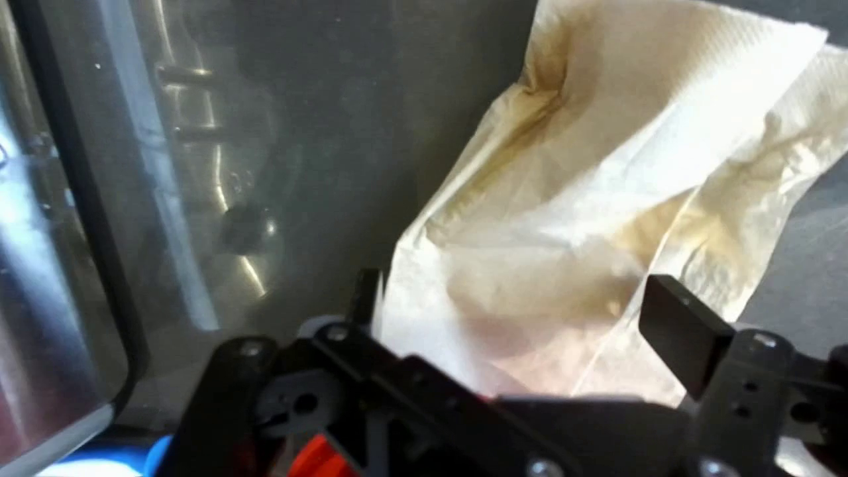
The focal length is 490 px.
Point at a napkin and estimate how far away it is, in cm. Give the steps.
Position in the image: (563, 218)
Edges: (483, 117), (759, 279)
Size in pixels = √((759 − 483)² + (279 − 117)²) = 320 px
Real size ≈ 10.6 cm
Depth = focal length × real size ÷ size in pixels = 490 × 10.6 ÷ 320 = 16.2 cm
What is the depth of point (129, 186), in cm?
24.1
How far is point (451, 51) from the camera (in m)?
0.178
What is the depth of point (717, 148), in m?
0.141
